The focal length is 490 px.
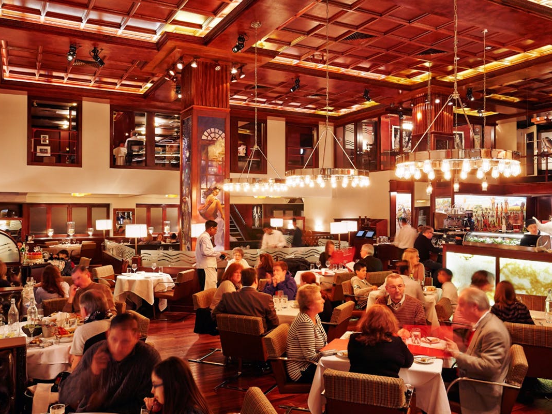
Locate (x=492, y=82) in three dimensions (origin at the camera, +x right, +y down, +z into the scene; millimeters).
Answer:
(5223, -3017, 11685)

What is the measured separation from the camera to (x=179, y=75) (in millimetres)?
10682

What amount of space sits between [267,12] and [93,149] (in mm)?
8303

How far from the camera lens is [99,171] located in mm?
14065

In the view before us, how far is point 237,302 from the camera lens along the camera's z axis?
5.25 m

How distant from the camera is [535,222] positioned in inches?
483

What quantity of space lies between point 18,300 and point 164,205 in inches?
431

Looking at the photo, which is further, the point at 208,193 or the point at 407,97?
the point at 407,97

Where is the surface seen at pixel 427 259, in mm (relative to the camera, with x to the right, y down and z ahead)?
(3449, 1183, 11019)

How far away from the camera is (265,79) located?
12.0 metres

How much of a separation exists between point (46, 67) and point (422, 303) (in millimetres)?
10481

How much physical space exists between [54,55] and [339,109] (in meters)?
8.74

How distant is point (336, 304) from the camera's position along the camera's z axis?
7.91m

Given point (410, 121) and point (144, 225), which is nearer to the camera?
point (144, 225)

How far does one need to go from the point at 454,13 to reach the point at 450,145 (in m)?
6.02

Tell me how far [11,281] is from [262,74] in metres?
7.00

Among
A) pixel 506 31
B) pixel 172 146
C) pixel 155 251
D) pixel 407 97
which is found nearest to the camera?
pixel 506 31

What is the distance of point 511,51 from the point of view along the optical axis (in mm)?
10086

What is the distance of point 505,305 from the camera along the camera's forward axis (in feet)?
15.1

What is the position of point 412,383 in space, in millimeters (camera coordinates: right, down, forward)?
(994, 1282, 3525)

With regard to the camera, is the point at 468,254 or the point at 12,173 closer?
the point at 468,254

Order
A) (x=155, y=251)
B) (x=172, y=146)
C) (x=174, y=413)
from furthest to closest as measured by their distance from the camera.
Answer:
(x=172, y=146), (x=155, y=251), (x=174, y=413)

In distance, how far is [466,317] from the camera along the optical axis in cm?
392
